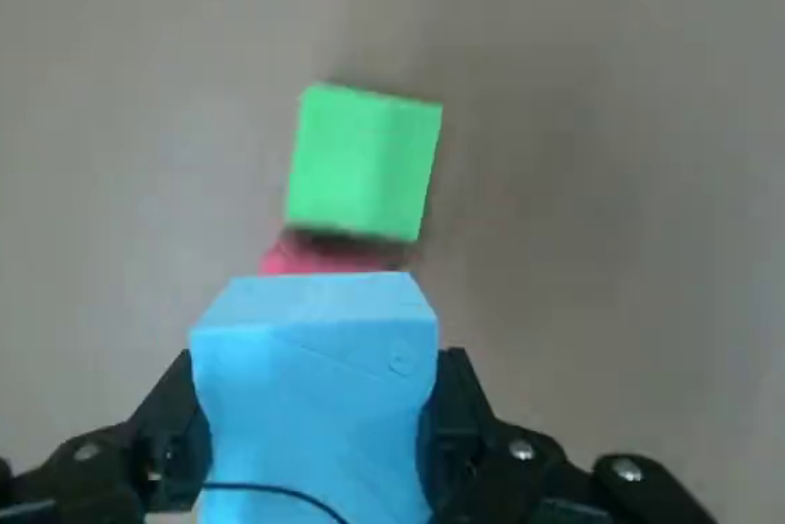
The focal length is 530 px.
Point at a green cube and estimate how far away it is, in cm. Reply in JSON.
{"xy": [363, 158], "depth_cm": 23.5}
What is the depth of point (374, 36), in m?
0.283
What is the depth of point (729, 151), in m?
0.301
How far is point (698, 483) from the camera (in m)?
0.325
